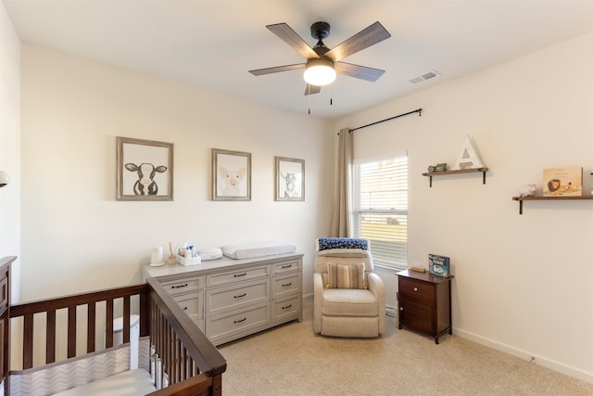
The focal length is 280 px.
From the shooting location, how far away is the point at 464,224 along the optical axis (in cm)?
293

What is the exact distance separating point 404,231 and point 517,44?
2.16 metres

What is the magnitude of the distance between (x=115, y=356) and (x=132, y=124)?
2.06m

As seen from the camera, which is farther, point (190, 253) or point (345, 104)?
point (345, 104)

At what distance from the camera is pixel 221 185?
332 cm

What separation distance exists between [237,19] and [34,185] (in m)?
2.14

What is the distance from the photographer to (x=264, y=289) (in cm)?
305

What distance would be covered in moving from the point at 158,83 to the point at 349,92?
2.12 meters

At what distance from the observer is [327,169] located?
14.4 feet

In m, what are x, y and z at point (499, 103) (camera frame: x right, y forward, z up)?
(1.95, 2.66, 0.91)

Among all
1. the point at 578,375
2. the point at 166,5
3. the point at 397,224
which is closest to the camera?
the point at 166,5

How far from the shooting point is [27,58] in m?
2.29

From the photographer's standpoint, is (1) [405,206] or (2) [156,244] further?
(1) [405,206]

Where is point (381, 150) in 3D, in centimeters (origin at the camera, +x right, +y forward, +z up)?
(115, 376, 64)

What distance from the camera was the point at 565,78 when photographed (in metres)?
2.30

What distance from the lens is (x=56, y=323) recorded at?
95.3 inches

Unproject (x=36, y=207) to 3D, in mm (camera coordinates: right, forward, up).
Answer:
(-2166, 2311, -77)

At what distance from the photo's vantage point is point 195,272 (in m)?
2.60

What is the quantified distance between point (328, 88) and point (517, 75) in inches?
70.4

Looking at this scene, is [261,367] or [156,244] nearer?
[261,367]

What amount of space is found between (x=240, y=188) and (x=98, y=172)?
1.45m

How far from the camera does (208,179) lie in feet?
10.6

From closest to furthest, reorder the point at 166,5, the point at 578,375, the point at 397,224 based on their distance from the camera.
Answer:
the point at 166,5, the point at 578,375, the point at 397,224
